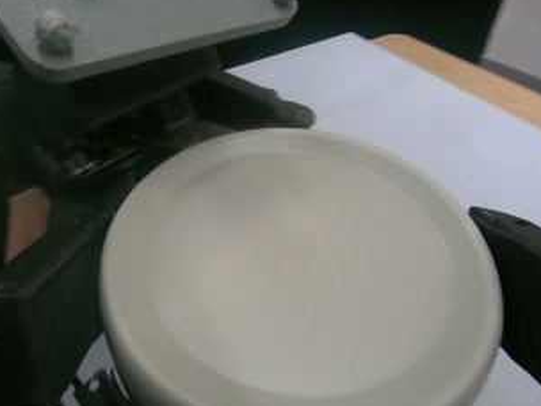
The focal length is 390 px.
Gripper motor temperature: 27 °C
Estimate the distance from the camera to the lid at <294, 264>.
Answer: 7.5 cm
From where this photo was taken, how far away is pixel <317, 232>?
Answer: 8.1 cm
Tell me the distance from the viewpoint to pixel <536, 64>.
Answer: 141.4 cm
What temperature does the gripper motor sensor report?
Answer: The gripper motor sensor reports 27 °C.
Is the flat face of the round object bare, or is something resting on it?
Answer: It is bare, with nothing resting on it.
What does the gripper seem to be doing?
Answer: Gripping or reaching around a round object
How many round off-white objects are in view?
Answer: Just one
